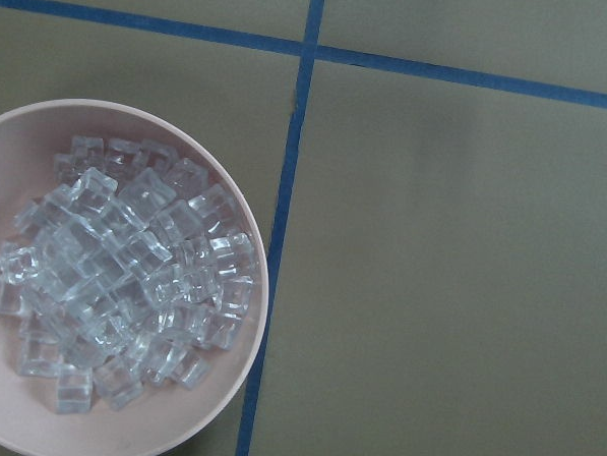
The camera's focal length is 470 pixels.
Which is further into the scene, point x=413, y=182 or point x=216, y=288? Reply in plain English.
Answer:
The more distant is point x=413, y=182.
Point x=423, y=129 — depth? In centimetres, please. Reply in plain English.
Answer:
Approximately 34 cm.
Tell me the distance from the viewpoint to point x=432, y=32. In centimetres, please. Reply in plain English.
Answer:
Roughly 34 cm.
